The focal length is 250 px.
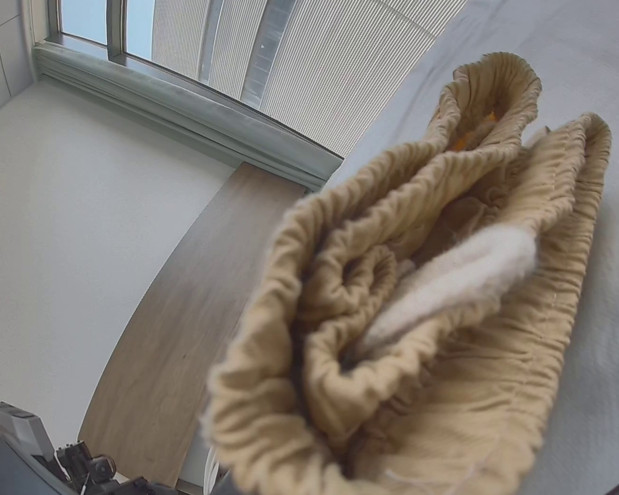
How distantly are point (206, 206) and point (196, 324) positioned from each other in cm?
55.1

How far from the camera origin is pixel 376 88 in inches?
35.00

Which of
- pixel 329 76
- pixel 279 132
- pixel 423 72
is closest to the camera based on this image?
pixel 423 72

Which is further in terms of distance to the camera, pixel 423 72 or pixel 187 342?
pixel 187 342

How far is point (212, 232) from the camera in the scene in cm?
109.4

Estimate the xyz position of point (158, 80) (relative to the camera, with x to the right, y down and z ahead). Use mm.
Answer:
(-825, -863, 1049)

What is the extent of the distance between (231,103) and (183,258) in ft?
2.73

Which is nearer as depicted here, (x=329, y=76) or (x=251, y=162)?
(x=329, y=76)

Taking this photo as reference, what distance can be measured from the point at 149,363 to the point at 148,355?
30mm

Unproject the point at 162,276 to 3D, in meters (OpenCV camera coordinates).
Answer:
(-0.609, 0.120, 0.946)

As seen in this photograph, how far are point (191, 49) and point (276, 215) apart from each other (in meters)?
1.02

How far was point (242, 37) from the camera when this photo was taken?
909 millimetres

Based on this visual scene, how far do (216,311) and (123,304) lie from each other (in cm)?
40.7

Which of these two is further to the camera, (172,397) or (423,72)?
(172,397)

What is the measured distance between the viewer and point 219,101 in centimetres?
115.9

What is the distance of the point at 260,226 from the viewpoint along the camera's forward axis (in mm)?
1173

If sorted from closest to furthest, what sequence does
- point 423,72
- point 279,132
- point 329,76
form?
point 423,72
point 329,76
point 279,132

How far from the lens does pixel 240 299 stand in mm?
987

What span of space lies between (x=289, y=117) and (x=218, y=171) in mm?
510

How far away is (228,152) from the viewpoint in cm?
127.6

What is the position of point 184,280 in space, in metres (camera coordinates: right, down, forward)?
(-0.516, 0.133, 0.963)

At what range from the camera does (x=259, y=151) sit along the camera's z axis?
3.978 ft

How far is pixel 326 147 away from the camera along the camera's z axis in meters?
1.21
